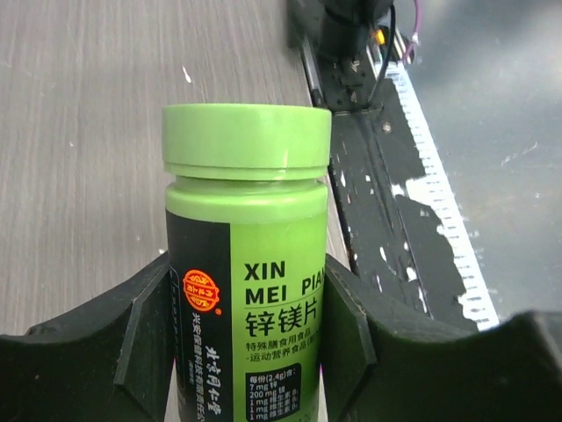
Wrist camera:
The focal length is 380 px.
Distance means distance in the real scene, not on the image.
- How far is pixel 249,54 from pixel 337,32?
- About 0.118 m
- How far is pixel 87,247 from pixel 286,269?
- About 0.343 m
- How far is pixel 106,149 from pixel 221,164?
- About 0.386 m
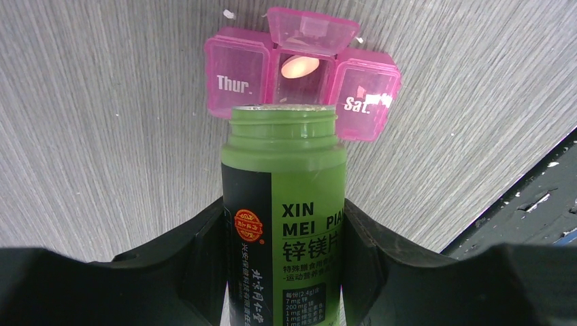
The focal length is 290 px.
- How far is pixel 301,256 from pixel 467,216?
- About 0.187 m
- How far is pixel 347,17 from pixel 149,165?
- About 0.157 m
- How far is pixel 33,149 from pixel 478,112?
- About 0.284 m
